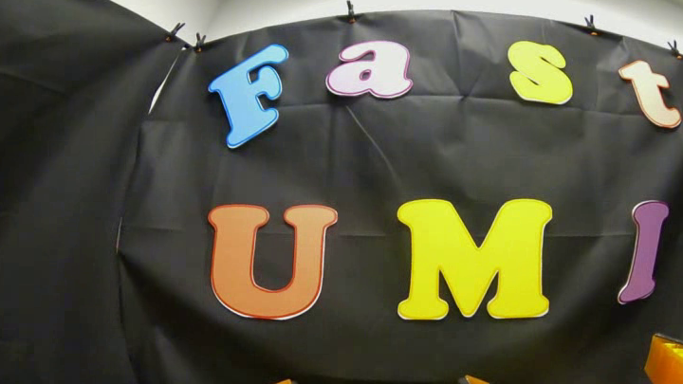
Prompt: Length of the straight line joining the spot at pixel [521, 100] and the spot at pixel [400, 335] (centimetres)? Roughly is fine. Reply in plain English.
Response: roughly 73 centimetres

Prompt: The spot at pixel [260, 129] farther than the spot at pixel [323, 338] by (centimetres)? Roughly is fine. Reply in plain English.
Response: 19 centimetres farther.

Prompt: What is the direct line distance between the spot at pixel [323, 338] and the spot at pixel [260, 129] (centimetres)? Roughly is fine. Reply in plain English.
Response: Around 59 centimetres.

